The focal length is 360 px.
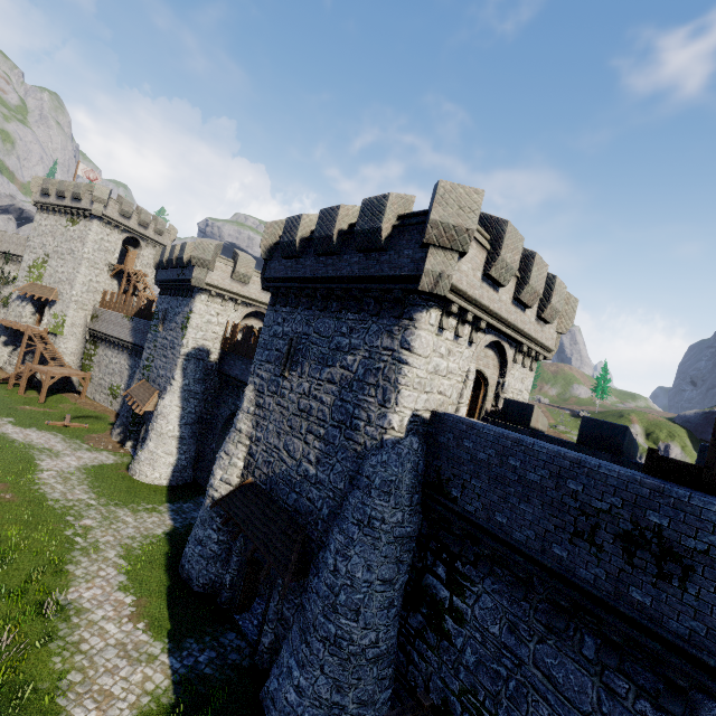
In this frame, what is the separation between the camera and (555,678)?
7.98 m

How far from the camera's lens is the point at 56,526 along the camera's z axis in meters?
17.6

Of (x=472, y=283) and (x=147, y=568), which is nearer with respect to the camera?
(x=472, y=283)

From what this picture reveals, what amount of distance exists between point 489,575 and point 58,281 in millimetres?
50943

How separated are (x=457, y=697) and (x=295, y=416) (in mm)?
9827

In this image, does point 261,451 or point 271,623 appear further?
point 261,451

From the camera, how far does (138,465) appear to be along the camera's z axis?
81.3 feet

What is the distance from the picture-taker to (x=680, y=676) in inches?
245

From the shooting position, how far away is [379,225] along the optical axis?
11.7m

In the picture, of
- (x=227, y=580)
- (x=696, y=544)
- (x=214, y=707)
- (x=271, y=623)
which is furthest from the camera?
(x=227, y=580)

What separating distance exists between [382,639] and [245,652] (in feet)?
20.5

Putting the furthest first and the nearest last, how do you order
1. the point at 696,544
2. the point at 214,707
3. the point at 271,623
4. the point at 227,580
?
the point at 227,580, the point at 271,623, the point at 214,707, the point at 696,544

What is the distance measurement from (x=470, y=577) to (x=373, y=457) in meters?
4.26

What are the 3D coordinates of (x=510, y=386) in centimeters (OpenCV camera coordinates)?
(681, 127, 1595)

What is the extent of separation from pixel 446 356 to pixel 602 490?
577 cm

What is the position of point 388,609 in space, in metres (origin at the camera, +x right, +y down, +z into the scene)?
(0.91, 7.42, 10.58)

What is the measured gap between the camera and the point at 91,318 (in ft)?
138

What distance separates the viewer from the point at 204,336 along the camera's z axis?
2608 cm

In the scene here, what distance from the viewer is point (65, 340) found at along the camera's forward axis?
1574 inches

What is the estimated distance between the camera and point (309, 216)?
51.0 ft

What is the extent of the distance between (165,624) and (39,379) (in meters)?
38.5

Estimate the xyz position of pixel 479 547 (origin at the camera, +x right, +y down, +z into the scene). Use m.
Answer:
(3.29, 5.14, 9.70)

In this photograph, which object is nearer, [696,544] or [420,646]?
[696,544]
